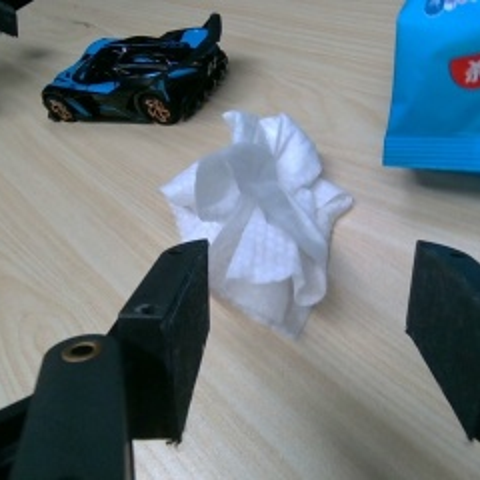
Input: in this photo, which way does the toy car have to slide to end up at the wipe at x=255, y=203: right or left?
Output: Right.
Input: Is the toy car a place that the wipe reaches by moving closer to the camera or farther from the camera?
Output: Farther.
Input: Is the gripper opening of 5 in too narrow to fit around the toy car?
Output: No.
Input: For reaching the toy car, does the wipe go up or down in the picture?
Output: Up.
